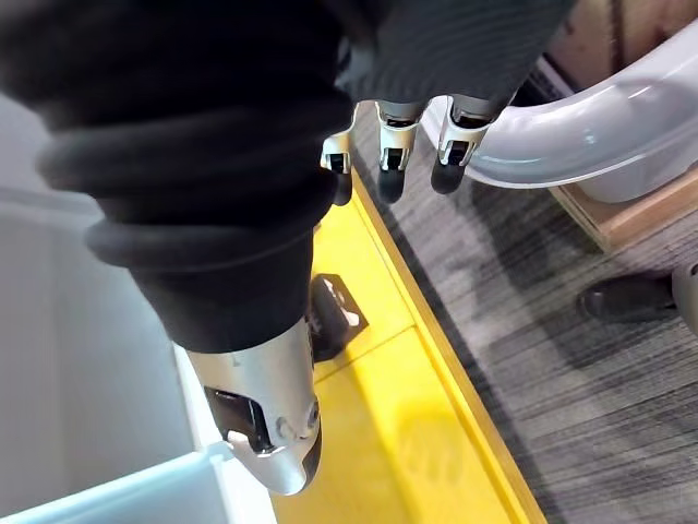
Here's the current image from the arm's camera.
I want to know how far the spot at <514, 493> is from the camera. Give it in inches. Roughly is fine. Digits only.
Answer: 15
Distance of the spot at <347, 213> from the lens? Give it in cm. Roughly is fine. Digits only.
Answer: 54
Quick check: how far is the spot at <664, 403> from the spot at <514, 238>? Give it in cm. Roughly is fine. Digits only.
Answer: 31
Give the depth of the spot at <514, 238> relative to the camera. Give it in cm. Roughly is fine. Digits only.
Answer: 58
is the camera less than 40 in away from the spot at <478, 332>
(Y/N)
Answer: Y
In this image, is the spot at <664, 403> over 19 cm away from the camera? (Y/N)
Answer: Y
